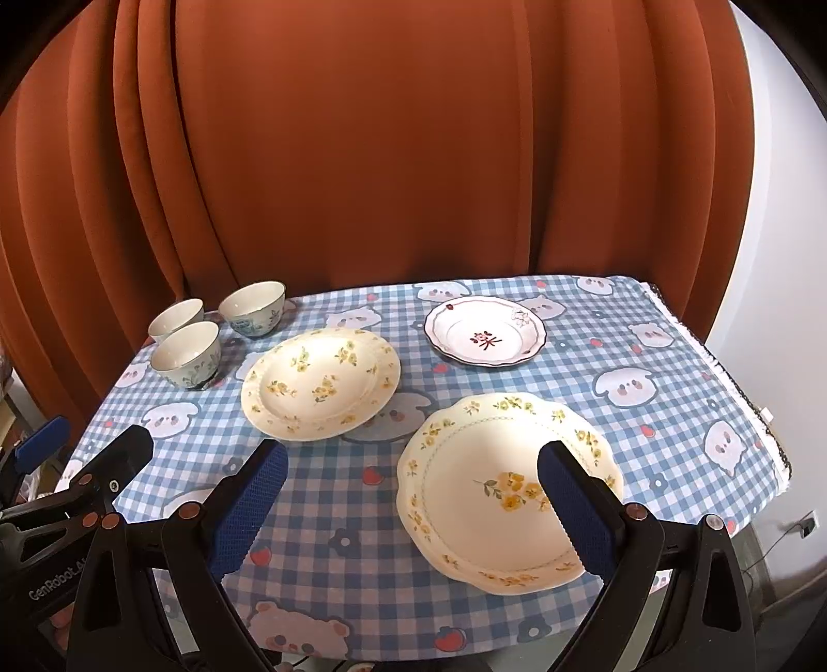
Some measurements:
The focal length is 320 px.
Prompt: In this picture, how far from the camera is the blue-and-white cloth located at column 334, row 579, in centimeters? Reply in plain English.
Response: Measured from the camera, the blue-and-white cloth located at column 334, row 579 is 21.9 cm away.

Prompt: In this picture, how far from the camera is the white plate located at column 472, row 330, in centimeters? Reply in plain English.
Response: The white plate located at column 472, row 330 lies at roughly 48.4 cm from the camera.

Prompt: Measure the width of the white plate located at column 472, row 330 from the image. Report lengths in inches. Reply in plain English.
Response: In reality, the white plate located at column 472, row 330 is 6.8 in wide.

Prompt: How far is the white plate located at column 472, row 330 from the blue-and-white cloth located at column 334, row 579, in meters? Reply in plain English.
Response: The direct distance between the white plate located at column 472, row 330 and the blue-and-white cloth located at column 334, row 579 works out to 0.387 m.

